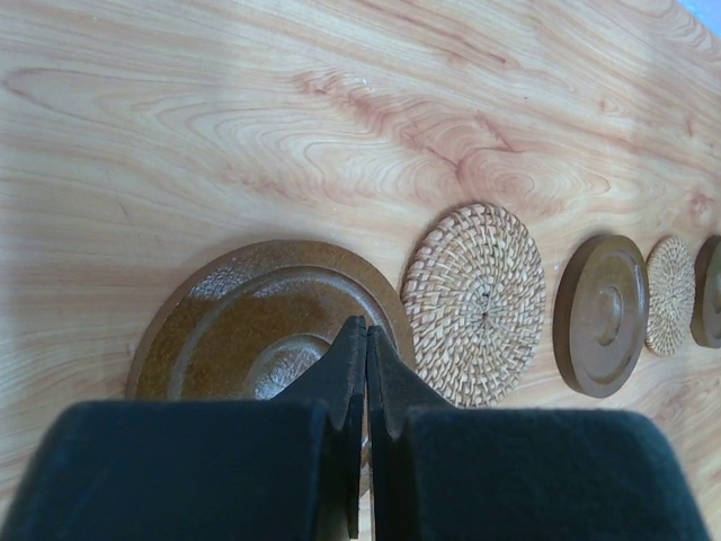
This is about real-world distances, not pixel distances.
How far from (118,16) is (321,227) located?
8.9 cm

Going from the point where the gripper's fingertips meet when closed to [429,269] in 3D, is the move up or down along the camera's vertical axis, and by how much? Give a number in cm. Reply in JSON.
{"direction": "up", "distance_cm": 2.1}

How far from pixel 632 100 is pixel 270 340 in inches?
12.10

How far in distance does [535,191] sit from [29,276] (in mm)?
233

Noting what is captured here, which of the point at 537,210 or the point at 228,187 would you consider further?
the point at 537,210

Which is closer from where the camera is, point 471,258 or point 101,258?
point 101,258

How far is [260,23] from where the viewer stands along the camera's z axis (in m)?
0.148

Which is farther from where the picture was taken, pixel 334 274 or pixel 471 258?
pixel 471 258

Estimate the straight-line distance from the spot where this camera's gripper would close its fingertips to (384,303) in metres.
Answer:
0.029

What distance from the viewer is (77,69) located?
120 millimetres

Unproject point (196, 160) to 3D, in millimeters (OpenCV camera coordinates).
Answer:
(-55, -36, 140)

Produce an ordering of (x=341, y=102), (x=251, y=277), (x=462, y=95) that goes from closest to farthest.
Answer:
(x=251, y=277), (x=341, y=102), (x=462, y=95)

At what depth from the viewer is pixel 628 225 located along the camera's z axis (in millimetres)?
318

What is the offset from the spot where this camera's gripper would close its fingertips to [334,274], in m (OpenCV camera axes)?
(-0.012, -0.019, 0.013)

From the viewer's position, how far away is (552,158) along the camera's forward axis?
256 mm

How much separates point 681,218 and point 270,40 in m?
0.379

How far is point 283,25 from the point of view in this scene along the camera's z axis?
0.153m

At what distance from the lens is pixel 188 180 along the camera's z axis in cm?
13.9

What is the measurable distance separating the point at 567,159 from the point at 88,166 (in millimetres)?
248

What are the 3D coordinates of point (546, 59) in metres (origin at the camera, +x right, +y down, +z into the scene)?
(0.101, -0.121, 0.245)

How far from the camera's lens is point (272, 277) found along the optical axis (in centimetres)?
14.9

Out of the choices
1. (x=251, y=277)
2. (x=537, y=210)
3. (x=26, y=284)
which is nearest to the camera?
(x=26, y=284)

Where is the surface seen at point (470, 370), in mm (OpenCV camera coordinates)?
(51, 48, 219)

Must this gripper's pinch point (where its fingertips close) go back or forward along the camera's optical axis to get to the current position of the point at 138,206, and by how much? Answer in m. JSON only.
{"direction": "back", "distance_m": 0.018}

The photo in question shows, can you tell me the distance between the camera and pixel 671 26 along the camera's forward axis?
335mm

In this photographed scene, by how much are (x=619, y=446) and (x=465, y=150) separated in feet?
0.643

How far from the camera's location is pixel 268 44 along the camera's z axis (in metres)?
0.151
